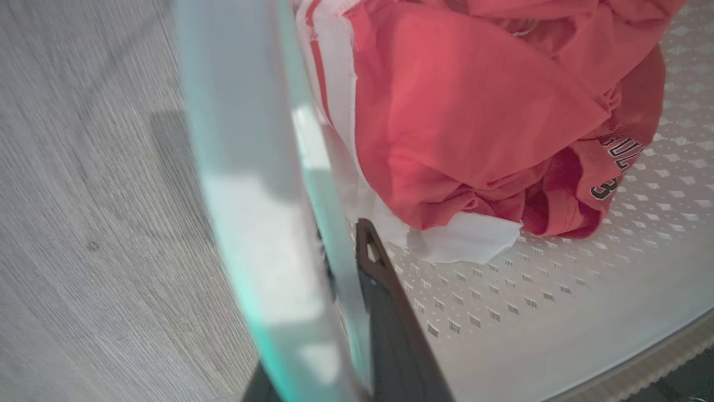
What's the z-distance of the point at column 451, row 100 from the camera?
Answer:
0.122m
Find out if the point at column 476, row 296 is farther than 0.27m from the camera
(yes/no)
Answer:
no
Guess how far the point at column 364, row 27 is from the lens.
Answer:
0.109m
Can you tell how far the point at column 152, row 41 is from the camera?
Answer:
0.184m
How far off is the point at column 152, row 41 from the point at column 476, row 296?
Answer:
0.271m
Could you work out the distance between the point at column 504, row 85 and the point at column 574, row 84?
Answer:
0.034m
Tell me the distance from the viewpoint to the point at column 504, row 85.
Answer:
0.122m
Say the depth of the point at column 563, row 138.
Answer:
0.133m
